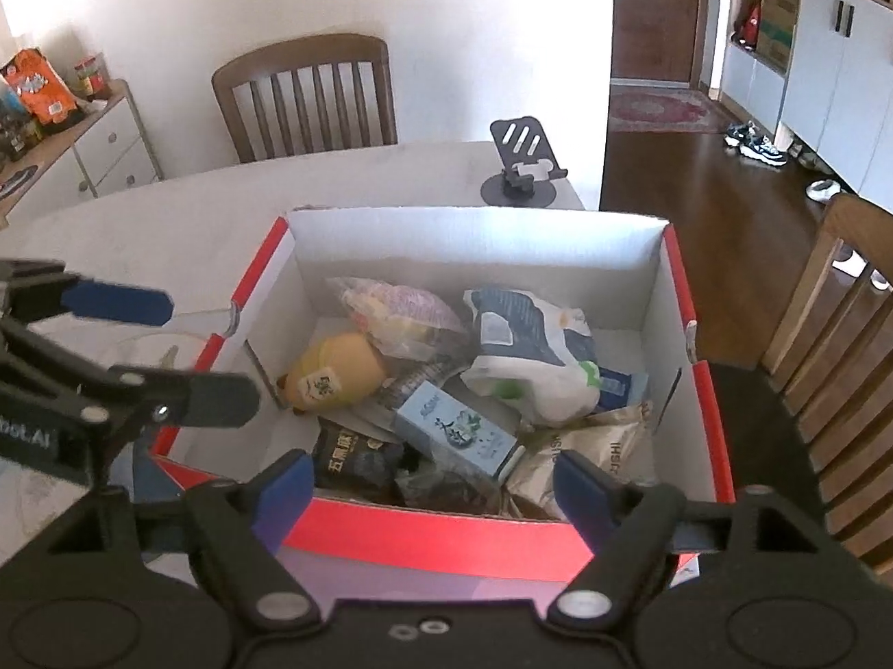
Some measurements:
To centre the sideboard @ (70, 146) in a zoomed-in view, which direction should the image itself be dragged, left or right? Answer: right
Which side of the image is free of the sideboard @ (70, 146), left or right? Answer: right
